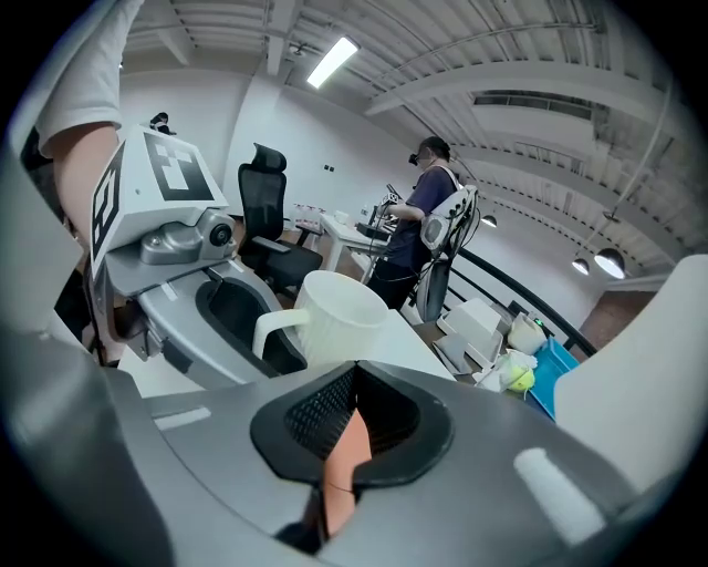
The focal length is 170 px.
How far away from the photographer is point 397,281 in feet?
3.313

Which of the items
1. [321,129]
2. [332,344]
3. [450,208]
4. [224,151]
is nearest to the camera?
[332,344]

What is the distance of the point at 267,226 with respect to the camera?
1.109 m

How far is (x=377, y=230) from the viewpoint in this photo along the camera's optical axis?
1.264 metres

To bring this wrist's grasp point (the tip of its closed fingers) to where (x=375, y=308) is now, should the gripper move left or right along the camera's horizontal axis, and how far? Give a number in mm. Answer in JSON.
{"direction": "right", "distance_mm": 29}

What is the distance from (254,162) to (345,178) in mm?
2796

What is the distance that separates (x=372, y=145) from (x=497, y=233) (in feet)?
12.933

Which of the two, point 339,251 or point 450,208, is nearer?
point 450,208

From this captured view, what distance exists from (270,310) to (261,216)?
3.864 ft

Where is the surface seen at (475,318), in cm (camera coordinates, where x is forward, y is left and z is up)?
(43.7, -36.2, -12.1)

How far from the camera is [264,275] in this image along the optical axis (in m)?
1.029

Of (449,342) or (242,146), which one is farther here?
(242,146)

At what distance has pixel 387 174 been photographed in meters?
3.499

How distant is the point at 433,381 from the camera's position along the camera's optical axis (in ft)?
0.223

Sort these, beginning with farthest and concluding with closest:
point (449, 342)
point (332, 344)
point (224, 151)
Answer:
point (224, 151) → point (449, 342) → point (332, 344)

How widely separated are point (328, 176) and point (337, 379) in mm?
3719

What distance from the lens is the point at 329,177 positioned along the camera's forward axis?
122.01 inches

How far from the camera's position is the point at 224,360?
2.60 inches

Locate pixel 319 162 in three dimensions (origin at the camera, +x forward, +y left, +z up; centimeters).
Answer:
(288.5, 72.3, 230.0)

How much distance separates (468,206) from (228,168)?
3658 mm

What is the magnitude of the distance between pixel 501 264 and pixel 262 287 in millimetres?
5351

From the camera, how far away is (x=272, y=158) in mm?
949

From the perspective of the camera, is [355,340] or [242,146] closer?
[355,340]

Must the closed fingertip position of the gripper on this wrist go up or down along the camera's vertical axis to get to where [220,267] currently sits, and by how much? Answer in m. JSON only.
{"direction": "up", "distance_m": 0.062}

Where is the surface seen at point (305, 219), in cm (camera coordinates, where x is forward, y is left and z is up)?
(320.3, 100.7, 118.5)

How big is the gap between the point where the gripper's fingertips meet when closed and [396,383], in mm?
44

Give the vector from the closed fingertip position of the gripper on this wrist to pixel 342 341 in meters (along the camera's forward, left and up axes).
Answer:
(0.021, 0.004, 0.003)
